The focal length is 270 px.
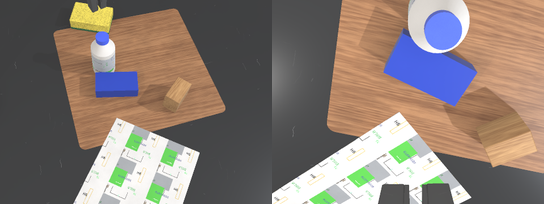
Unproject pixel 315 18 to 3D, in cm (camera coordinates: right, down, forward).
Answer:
(-11.3, -10.2, 33.0)

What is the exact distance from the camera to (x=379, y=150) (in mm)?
417

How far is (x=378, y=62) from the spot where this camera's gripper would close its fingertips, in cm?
26.4

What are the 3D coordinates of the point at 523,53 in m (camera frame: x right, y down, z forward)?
(0.151, -0.063, 0.348)

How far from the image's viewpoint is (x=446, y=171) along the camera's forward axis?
0.436 m

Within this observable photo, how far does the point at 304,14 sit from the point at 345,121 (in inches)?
6.04

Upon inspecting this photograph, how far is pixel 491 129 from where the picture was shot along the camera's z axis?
14.86 inches

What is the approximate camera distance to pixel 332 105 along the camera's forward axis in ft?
1.255

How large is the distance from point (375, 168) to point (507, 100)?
9.04 inches

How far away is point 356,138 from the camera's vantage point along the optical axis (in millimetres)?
409

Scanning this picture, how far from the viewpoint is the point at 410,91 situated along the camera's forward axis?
37.2 cm

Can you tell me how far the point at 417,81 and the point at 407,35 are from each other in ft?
0.189

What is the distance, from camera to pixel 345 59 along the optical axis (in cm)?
35.2

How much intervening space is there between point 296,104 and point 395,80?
147 mm

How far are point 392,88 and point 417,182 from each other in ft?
0.576

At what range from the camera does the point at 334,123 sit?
39.6cm

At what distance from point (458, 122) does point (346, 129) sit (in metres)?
0.167

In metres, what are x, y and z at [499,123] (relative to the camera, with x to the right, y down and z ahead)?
(0.131, 0.030, 0.380)

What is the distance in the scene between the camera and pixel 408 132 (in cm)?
40.3
